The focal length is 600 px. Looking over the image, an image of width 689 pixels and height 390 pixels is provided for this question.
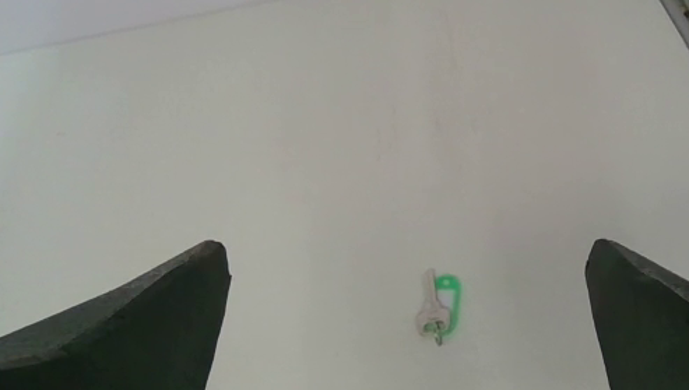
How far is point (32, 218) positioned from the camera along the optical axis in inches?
23.75

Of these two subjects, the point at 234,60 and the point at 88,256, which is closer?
the point at 88,256

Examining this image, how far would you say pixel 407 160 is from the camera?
0.532m

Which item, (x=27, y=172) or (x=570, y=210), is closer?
(x=570, y=210)

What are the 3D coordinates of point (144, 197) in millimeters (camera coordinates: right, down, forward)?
(-184, 2, 584)

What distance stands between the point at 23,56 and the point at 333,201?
0.509 meters

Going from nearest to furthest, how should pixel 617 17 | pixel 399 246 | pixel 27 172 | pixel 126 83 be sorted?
pixel 399 246, pixel 617 17, pixel 27 172, pixel 126 83

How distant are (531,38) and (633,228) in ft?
0.803

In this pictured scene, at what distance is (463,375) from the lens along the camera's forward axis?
0.401 metres

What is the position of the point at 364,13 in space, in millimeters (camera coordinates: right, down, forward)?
(24, -208, 685)

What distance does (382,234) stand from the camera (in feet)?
1.610

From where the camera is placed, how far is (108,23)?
2.547 feet

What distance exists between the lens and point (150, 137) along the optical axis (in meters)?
0.637

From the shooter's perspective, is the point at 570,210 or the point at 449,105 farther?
the point at 449,105

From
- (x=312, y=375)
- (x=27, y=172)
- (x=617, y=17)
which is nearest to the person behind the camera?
(x=312, y=375)

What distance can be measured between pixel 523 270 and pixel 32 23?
67.3cm

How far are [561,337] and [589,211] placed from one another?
0.359ft

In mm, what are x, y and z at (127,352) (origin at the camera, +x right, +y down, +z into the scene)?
(-34, 25, 101)

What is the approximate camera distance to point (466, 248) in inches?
18.17

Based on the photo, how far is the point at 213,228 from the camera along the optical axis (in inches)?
21.23

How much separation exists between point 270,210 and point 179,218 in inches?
3.35

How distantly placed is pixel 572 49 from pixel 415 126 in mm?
177

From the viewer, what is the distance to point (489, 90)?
1.838 ft
